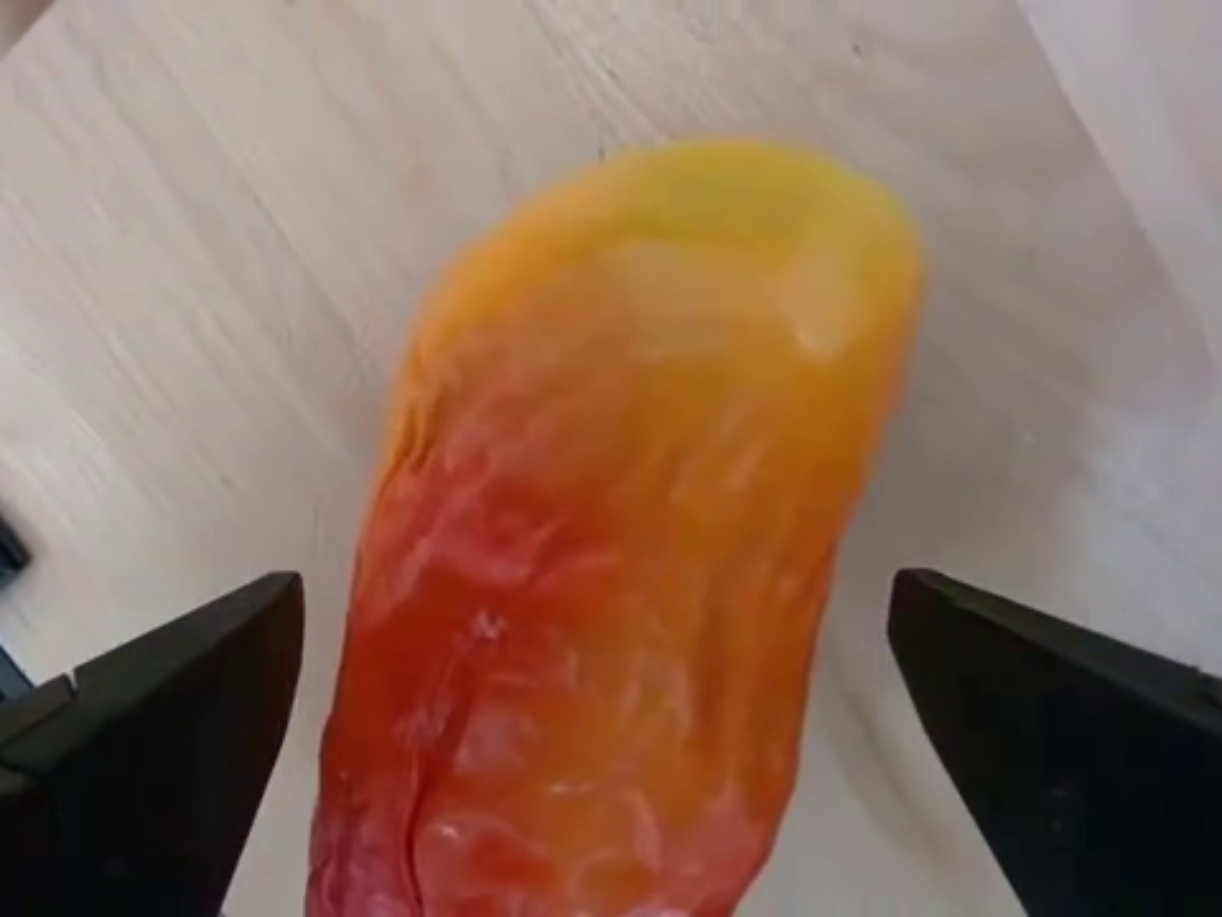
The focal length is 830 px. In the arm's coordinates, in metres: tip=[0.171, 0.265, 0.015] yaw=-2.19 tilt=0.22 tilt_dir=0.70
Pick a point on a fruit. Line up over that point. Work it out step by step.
Fruit: pixel (627, 536)
Spot straight below the gripper: (595, 604)
Error right in the image ≈ 0.005 m
Error up in the image ≈ 0.021 m
Image right, in the arm's axes = (cos(yaw), sin(yaw)) = (cos(-2.19), sin(-2.19)) = (-0.580, -0.814)
Image up, in the arm's axes = (-sin(yaw), cos(yaw)) = (0.814, -0.580)
Move = error right · image right + error up · image up = 0.005 · (-0.580, -0.814) + 0.021 · (0.814, -0.580) = (0.014, -0.016) m
Goal = tip + move = (0.171, 0.265) + (0.014, -0.016) = (0.185, 0.249) m
Distance to move = √(0.014² + (-0.016)²) = 0.021 m
Lined up before the move (within 0.02 m)? 0.021 ≥ 0.02, so no
